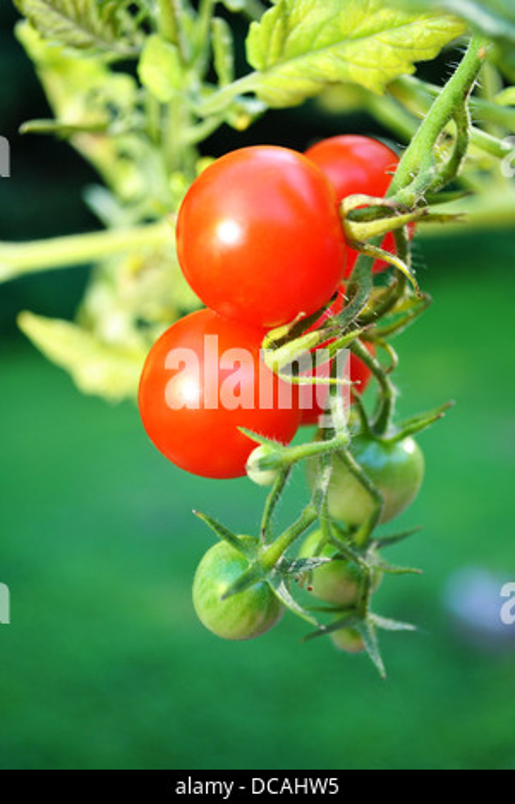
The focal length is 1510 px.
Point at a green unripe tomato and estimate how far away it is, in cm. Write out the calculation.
Pixel: (381, 473)
Edge pixels: (328, 499), (423, 459)
Span in the image = √((423 − 328)² + (499 − 459)²) = 103 px
Real span ≈ 1.8 cm
Distance from the camera = focal length × real span ÷ span in the image = 1510 × 1.8 ÷ 103 = 26.4 cm
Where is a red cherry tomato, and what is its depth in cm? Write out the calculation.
Pixel: (261, 237)
Edge pixels: (244, 148), (278, 325)
Span in the image = √((278 − 244)² + (325 − 148)²) = 180 px
Real span ≈ 2.7 cm
Distance from the camera = focal length × real span ÷ span in the image = 1510 × 2.7 ÷ 180 = 22.7 cm
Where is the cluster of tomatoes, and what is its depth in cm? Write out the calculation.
Pixel: (217, 353)
Edge pixels: (253, 636), (268, 146)
Span in the image = √((268 − 253)² + (636 − 146)²) = 490 px
Real span ≈ 7.7 cm
Distance from the camera = focal length × real span ÷ span in the image = 1510 × 7.7 ÷ 490 = 23.7 cm
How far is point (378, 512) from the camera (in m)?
0.255
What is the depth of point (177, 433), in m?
0.247
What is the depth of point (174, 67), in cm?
31.9
